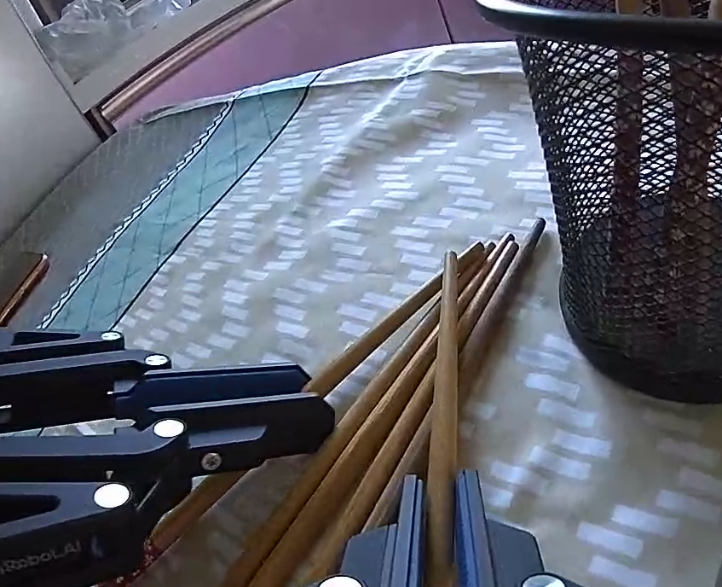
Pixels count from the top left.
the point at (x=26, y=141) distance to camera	18 inches
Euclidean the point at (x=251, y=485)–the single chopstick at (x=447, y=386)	3 inches
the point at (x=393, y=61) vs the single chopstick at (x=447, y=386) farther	The point at (x=393, y=61)
